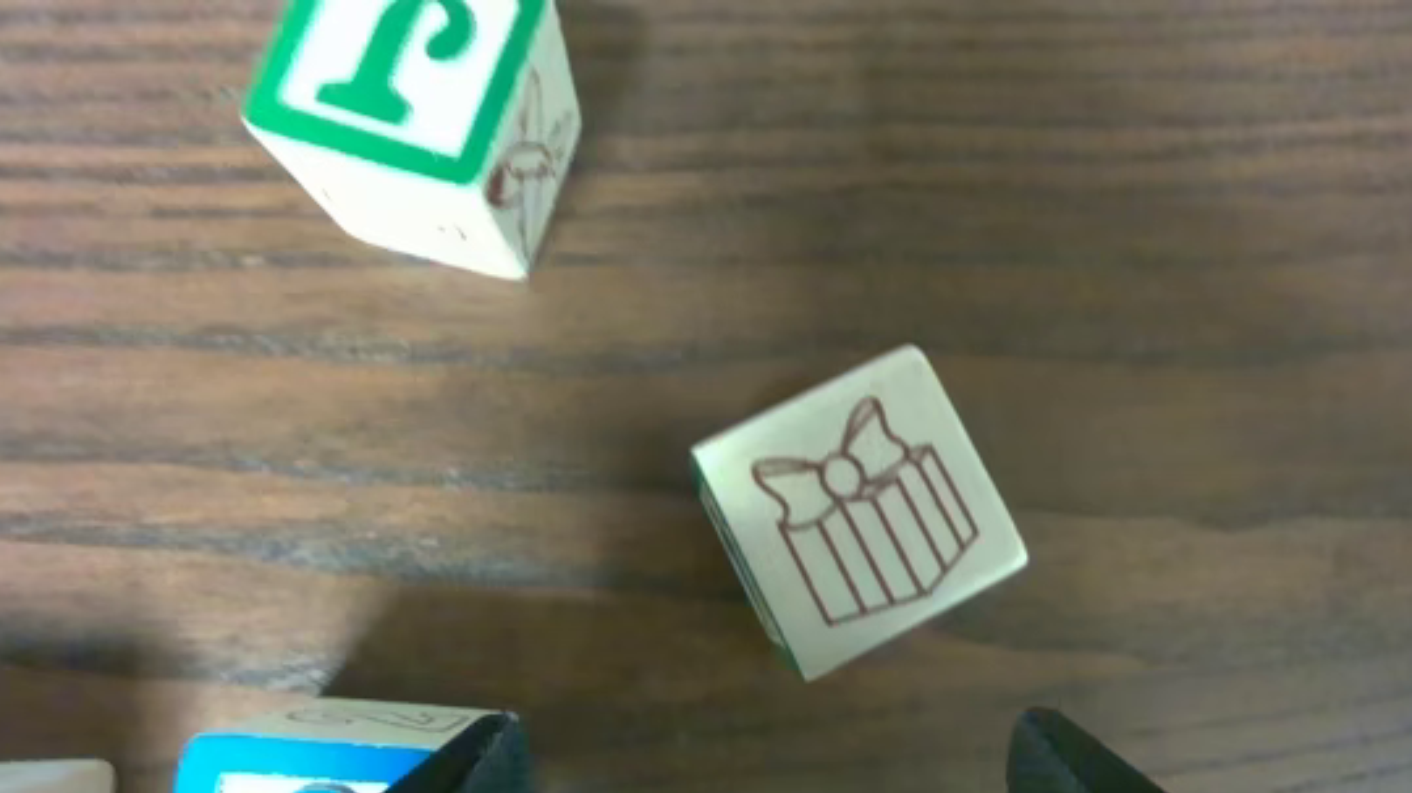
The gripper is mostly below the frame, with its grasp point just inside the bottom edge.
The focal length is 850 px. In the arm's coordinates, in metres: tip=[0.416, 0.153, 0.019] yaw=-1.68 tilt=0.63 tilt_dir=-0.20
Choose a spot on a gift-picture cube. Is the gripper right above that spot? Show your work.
Gift-picture cube: pixel (412, 103)
Spot straight below the gripper: (745, 747)
Offset right in the image ≈ -0.042 m
Offset up in the image ≈ 0.079 m
Image right, in the arm's axes = (cos(yaw), sin(yaw)) = (cos(-1.68), sin(-1.68)) = (-0.109, -0.994)
Image up, in the arm's axes = (-sin(yaw), cos(yaw)) = (0.994, -0.109)
Move = offset right × image right + offset up × image up = -0.042 × (-0.109, -0.994) + 0.079 × (0.994, -0.109) = (0.083, 0.033) m
Target = tip + move = (0.416, 0.153) + (0.083, 0.033) = (0.499, 0.186) m
Length of the move = √(0.083² + 0.033²) = 0.089 m
Lined up (within 0.02 m)? 0.089 ≥ 0.02, so no
